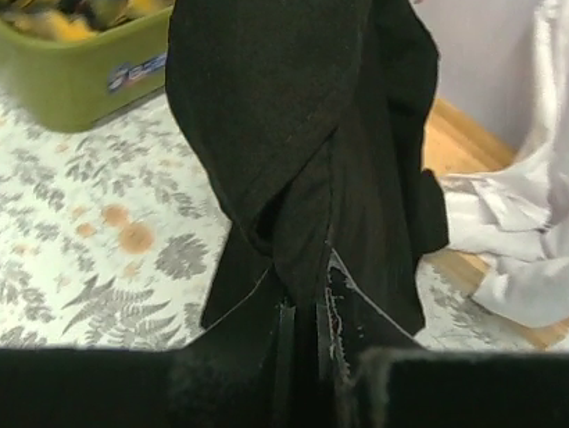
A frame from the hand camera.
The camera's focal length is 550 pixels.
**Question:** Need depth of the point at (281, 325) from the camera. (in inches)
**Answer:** About 3.4 inches.

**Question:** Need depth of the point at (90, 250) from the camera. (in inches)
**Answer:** About 24.9 inches.

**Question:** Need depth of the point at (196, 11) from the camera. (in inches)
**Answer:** About 4.3 inches.

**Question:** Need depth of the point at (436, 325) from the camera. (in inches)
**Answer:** About 26.5 inches.

